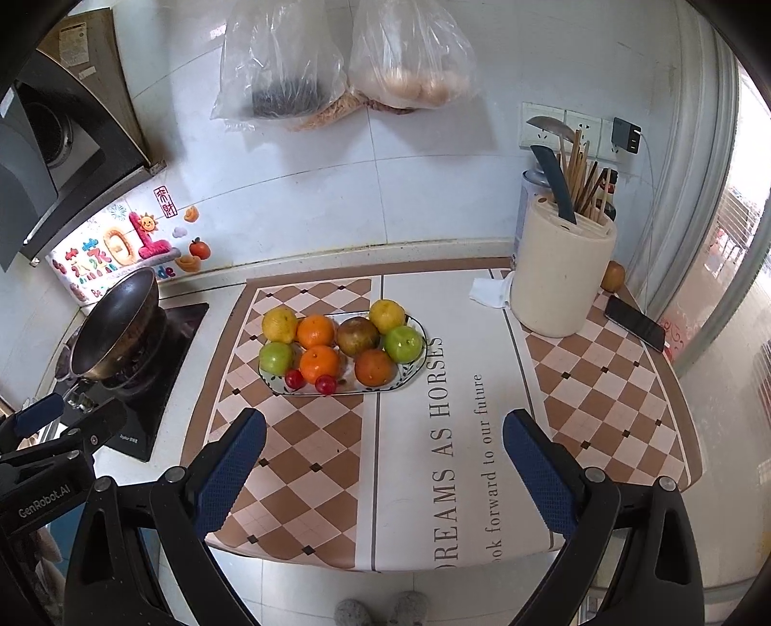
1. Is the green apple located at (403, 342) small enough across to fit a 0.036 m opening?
No
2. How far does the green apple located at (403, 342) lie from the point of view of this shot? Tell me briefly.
0.422 m.
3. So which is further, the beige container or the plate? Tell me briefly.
The plate.
